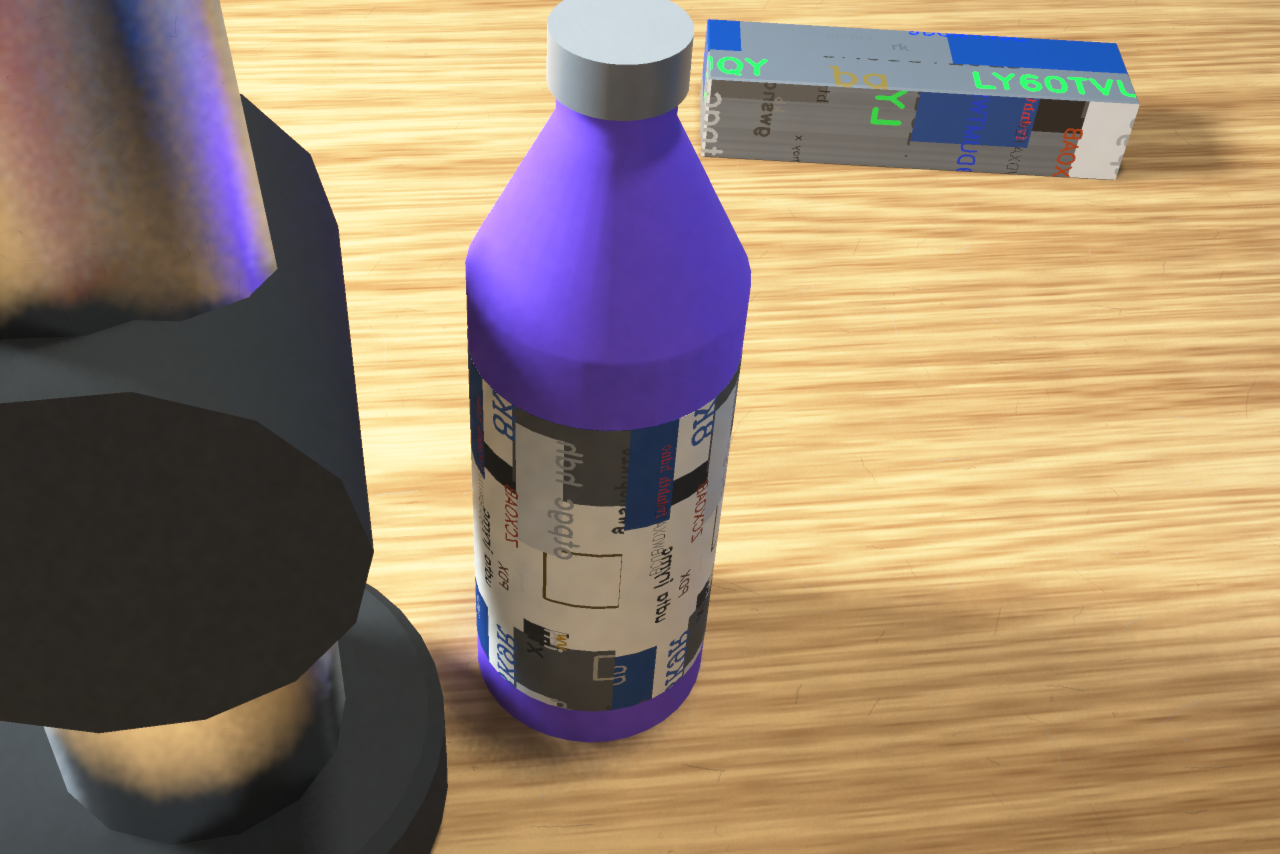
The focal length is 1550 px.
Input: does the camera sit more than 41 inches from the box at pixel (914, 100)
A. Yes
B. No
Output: B
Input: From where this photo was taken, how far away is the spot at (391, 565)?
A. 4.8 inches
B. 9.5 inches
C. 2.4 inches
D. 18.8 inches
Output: D
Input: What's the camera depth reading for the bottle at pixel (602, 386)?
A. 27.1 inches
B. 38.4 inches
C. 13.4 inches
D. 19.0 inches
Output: C
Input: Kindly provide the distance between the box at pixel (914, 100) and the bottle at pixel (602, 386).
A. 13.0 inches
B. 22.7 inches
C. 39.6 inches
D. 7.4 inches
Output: A
